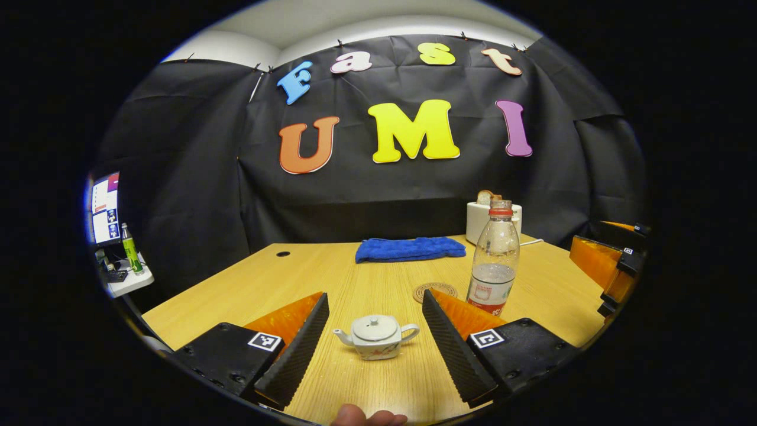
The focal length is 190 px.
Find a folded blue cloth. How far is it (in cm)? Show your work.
Pixel: (410, 248)
Endpoints: (357, 251), (465, 247)
Apparent size = √((465 - 357)² + (251 - 247)²) = 108 px
True size ≈ 33.3 cm
Depth = focal length × true size / apparent size = 190 × 33.3 / 108 = 58.6 cm
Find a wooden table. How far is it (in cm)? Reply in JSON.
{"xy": [355, 284], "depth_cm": 40.5}
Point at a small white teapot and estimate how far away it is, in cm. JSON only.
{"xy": [377, 336], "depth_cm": 16.2}
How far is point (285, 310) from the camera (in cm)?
10.1
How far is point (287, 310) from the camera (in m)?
0.101
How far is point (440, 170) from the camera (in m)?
0.659
